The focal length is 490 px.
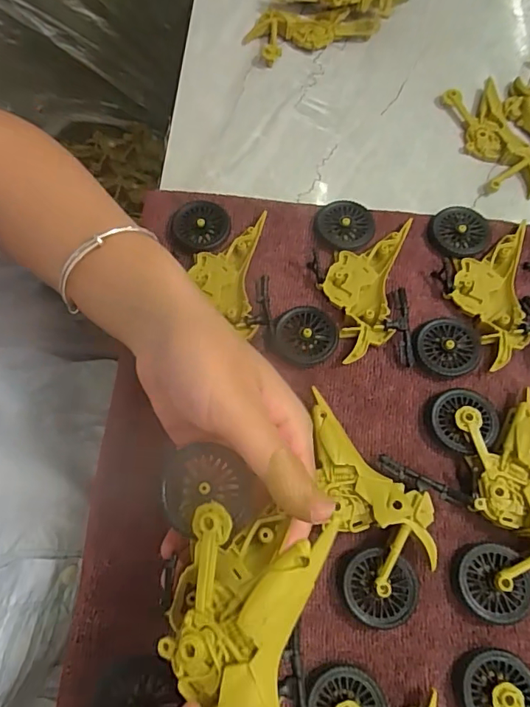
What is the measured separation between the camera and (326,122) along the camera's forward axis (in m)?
0.36

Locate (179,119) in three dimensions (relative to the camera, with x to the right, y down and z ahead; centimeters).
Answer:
(-6.3, -17.0, 35.9)

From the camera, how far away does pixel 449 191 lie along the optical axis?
0.34 metres

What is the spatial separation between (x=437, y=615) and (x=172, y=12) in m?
0.71

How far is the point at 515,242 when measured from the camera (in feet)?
1.04

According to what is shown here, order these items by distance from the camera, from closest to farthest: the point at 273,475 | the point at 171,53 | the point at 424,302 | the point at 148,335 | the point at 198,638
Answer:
the point at 198,638, the point at 273,475, the point at 148,335, the point at 424,302, the point at 171,53

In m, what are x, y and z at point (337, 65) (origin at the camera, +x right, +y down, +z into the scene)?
(0.056, -0.223, 0.386)

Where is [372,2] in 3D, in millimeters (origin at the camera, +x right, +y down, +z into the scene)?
(82, -269, 384)

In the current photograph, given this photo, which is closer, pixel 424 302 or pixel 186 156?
pixel 424 302

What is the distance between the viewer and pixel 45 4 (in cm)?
62.3

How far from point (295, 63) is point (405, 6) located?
0.344 feet

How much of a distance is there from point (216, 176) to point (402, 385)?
0.19 m

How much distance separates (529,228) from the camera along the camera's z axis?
13.13 inches

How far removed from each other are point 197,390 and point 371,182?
8.92 inches

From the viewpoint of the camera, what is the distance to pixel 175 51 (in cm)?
66.5

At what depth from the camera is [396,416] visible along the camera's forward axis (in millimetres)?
284

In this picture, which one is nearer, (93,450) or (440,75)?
(93,450)

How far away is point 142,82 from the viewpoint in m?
0.71

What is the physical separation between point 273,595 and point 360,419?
0.14 meters

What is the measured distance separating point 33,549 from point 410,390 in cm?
23.2

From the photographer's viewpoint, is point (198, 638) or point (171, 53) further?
point (171, 53)

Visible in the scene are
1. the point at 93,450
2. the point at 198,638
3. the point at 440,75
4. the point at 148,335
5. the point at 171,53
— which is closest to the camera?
the point at 198,638

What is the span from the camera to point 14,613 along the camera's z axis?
257 mm
